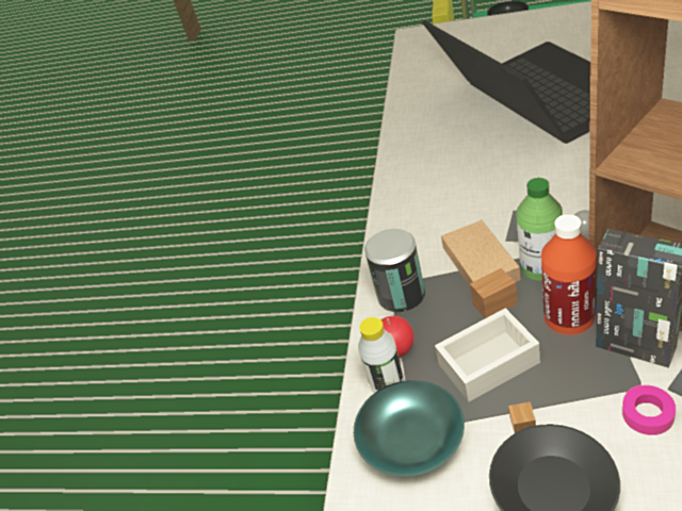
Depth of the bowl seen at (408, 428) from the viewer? approximately 94.8 cm
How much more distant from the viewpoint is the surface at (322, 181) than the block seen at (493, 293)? approximately 166.3 cm
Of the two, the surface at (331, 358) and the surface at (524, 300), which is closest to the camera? the surface at (524, 300)
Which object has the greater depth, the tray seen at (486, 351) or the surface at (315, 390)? the surface at (315, 390)
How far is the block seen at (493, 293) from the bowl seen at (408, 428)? approximately 22.6 cm
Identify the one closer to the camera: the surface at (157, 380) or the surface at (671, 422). the surface at (671, 422)
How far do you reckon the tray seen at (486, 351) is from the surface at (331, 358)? approximately 109.6 cm
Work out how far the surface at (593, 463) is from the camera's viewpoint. approximately 85.4 cm
